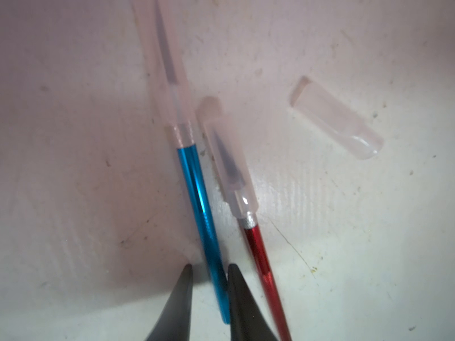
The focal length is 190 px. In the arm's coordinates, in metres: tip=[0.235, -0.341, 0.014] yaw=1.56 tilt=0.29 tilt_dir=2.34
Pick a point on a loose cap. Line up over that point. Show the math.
Loose cap: at (334, 118)
Where the gripper would land: (210, 275)
Offset right in the picture ≈ 0.057 m
Offset up in the picture ≈ 0.072 m
Picture right, in the arm's axes = (cos(yaw), sin(yaw)) = (cos(1.56), sin(1.56)) = (0.011, 1.000)
Picture up, in the arm's axes = (-sin(yaw), cos(yaw)) = (-1.000, 0.011)
Move = offset right × picture right + offset up × picture up = 0.057 × (0.011, 1.000) + 0.072 × (-1.000, 0.011) = (-0.071, 0.058) m
New position = tip + move = (0.235, -0.341) + (-0.071, 0.058) = (0.164, -0.283) m
Length of the move = √((-0.071)² + 0.058²) = 0.092 m
Already lined up (within 0.02 m)? 0.092 ≥ 0.02, so no
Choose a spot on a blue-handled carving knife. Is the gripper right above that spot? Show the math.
Blue-handled carving knife: at (198, 201)
Where the gripper would land: (210, 275)
Offset right in the picture ≈ -0.005 m
Offset up in the picture ≈ 0.039 m
Picture right, in the arm's axes = (cos(yaw), sin(yaw)) = (cos(1.56), sin(1.56)) = (0.011, 1.000)
Picture up, in the arm's axes = (-sin(yaw), cos(yaw)) = (-1.000, 0.011)
Move = offset right × picture right + offset up × picture up = -0.005 × (0.011, 1.000) + 0.039 × (-1.000, 0.011) = (-0.039, -0.005) m
New position = tip + move = (0.235, -0.341) + (-0.039, -0.005) = (0.196, -0.346) m
Length of the move = √((-0.039)² + (-0.005)²) = 0.039 m
Lined up (within 0.02 m)? 0.039 ≥ 0.02, so no
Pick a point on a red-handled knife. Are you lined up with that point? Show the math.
Red-handled knife: at (261, 260)
Where the gripper would land: (210, 275)
Offset right in the picture ≈ 0.026 m
Offset up in the picture ≈ 0.006 m
Picture right, in the arm's axes = (cos(yaw), sin(yaw)) = (cos(1.56), sin(1.56)) = (0.011, 1.000)
Picture up, in the arm's axes = (-sin(yaw), cos(yaw)) = (-1.000, 0.011)
Move = offset right × picture right + offset up × picture up = 0.026 × (0.011, 1.000) + 0.006 × (-1.000, 0.011) = (-0.006, 0.026) m
New position = tip + move = (0.235, -0.341) + (-0.006, 0.026) = (0.229, -0.315) m
Length of the move = √((-0.006)² + 0.026²) = 0.027 m
Lined up (within 0.02 m)? 0.027 ≥ 0.02, so no
